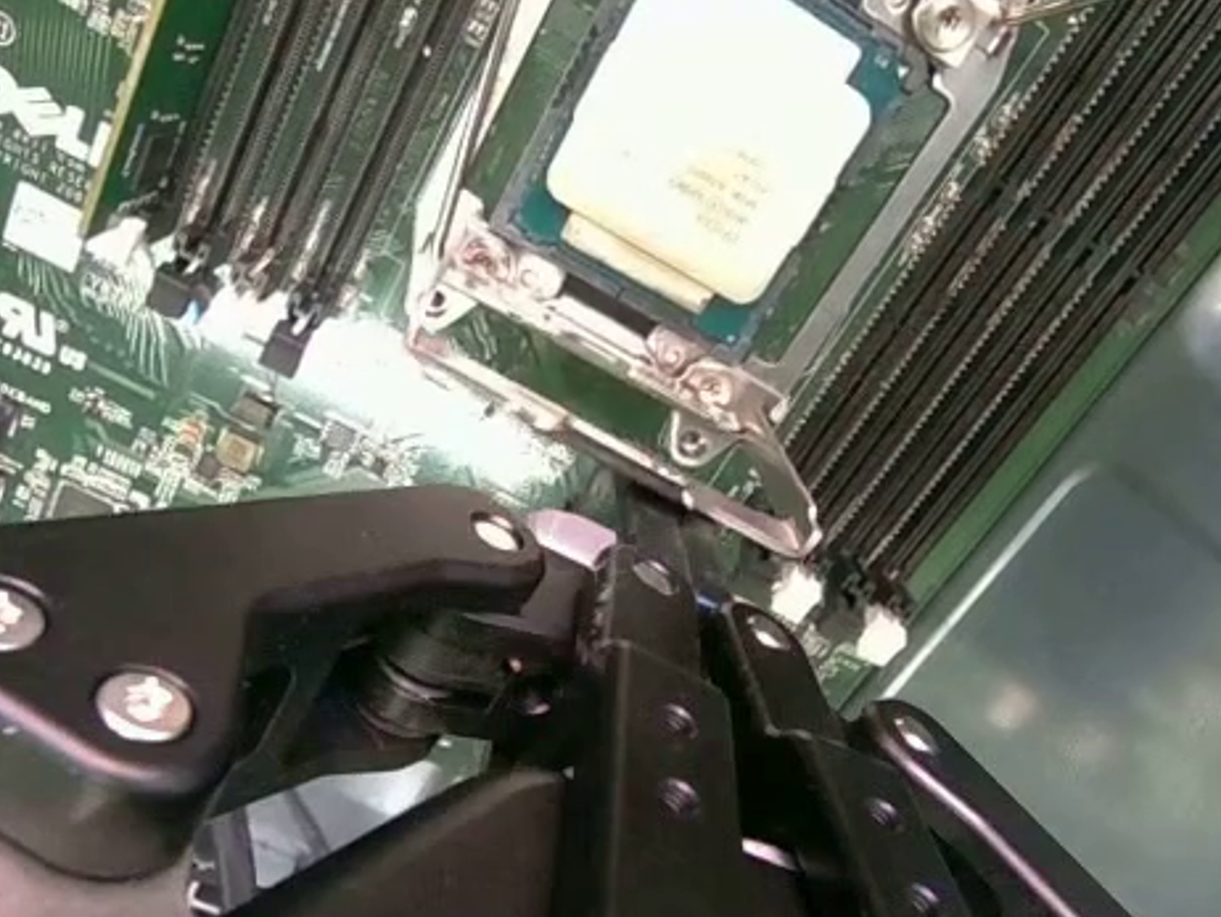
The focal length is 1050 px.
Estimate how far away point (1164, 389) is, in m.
0.189
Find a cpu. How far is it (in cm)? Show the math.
Location: (720, 138)
Edges: (599, 69), (823, 204)
Size in the image = √((823 - 599)² + (204 - 69)²) = 262 px
Physical size ≈ 4.3 cm
Depth = focal length · physical size / size in the image = 1050 · 4.3 / 262 = 17.2 cm
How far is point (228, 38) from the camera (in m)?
0.168
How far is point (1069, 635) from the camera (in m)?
0.184
